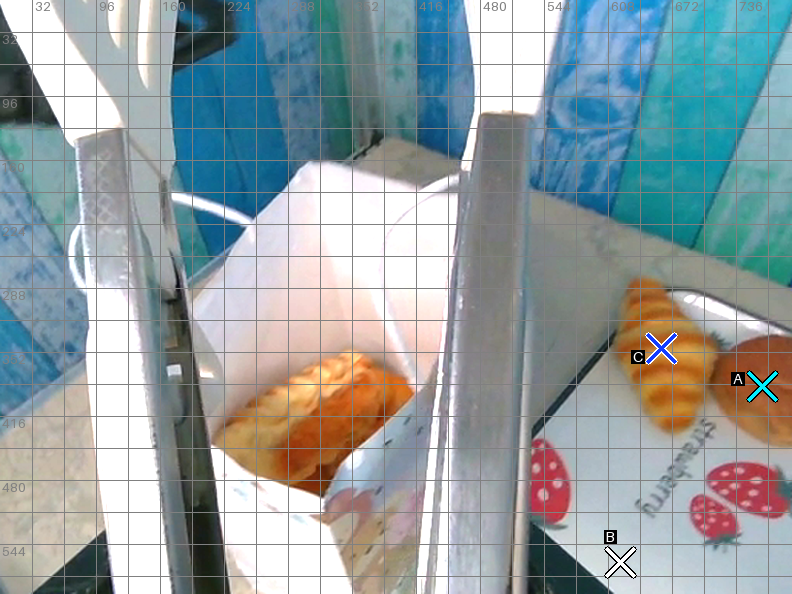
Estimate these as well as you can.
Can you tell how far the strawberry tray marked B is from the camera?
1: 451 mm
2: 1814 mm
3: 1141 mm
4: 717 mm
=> 1: 451 mm
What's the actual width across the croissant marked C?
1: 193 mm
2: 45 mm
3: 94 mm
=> 3: 94 mm
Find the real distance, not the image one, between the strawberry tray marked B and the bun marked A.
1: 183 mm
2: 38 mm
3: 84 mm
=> 1: 183 mm
